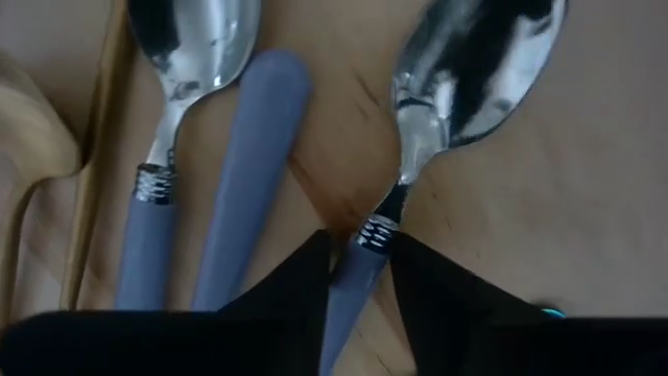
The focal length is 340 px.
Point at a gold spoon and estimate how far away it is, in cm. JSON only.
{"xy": [38, 144], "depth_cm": 8.5}
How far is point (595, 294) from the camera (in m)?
0.11
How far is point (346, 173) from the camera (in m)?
0.09
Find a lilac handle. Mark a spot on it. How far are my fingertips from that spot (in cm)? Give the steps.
Where the fingertips would meet: at (367, 250), depth: about 11.0 cm
Lilac handle: at (275, 79), depth: about 8.3 cm
Forward = object depth - fingertip depth = 8.3 - 11.0 = -2.7 cm
Right of the fingertips: about -2.5 cm
Down from the fingertips: about -4.6 cm
Straight-line distance = sqrt(forward^2 + right^2 + down^2) = sqrt((-2.7)^2 + (-2.5)^2 + (-4.6)^2) = 5.9 cm
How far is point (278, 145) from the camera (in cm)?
8.8
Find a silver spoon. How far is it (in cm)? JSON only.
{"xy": [481, 42], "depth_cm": 8.0}
